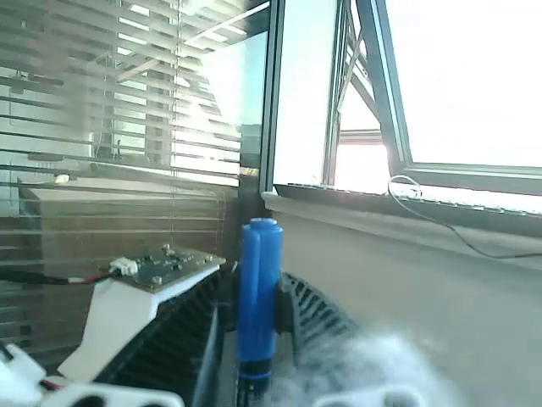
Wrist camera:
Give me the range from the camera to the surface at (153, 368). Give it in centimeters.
8.3

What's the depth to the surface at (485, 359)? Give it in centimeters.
44.8

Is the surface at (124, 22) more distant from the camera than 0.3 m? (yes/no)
Yes.

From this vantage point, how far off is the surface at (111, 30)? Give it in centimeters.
60.1

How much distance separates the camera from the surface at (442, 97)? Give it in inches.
32.6

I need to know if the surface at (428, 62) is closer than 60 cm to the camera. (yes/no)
No.

